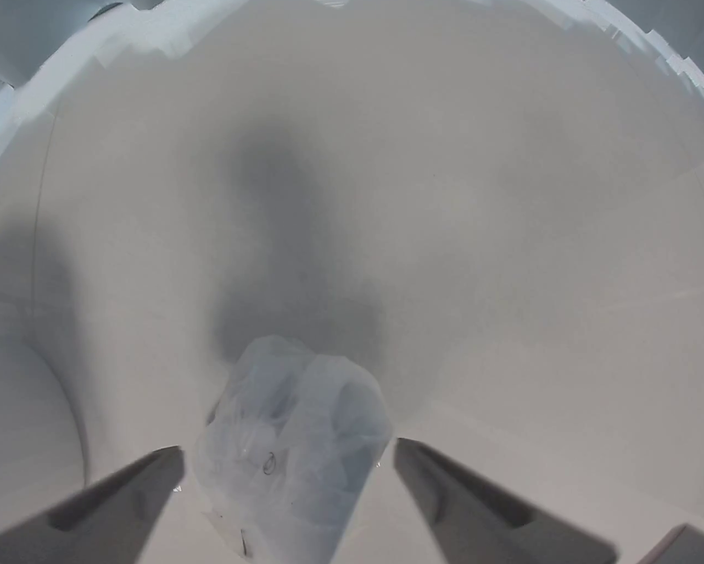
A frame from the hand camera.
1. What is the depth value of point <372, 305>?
approximately 17.2 cm
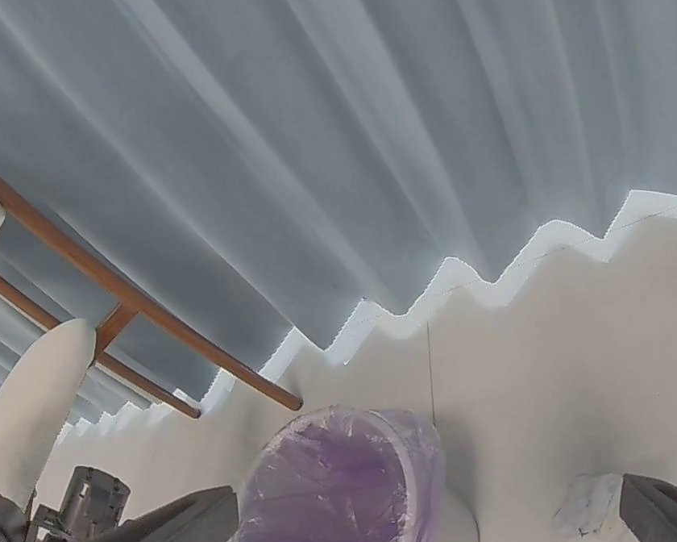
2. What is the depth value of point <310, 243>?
approximately 78.1 cm
